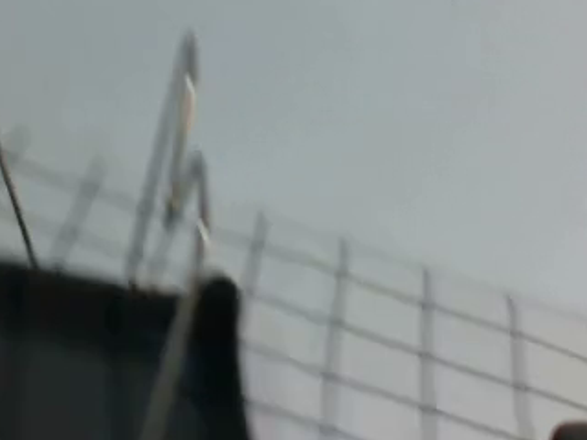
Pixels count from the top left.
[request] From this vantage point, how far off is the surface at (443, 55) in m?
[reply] approx. 0.590 m
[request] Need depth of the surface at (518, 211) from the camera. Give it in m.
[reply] approx. 0.631 m
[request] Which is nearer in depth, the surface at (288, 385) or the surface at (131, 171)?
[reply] the surface at (288, 385)
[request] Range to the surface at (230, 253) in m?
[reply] approx. 0.601 m
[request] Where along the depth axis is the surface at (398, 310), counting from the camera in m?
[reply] approx. 0.606 m
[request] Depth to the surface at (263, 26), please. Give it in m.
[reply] approx. 0.591 m
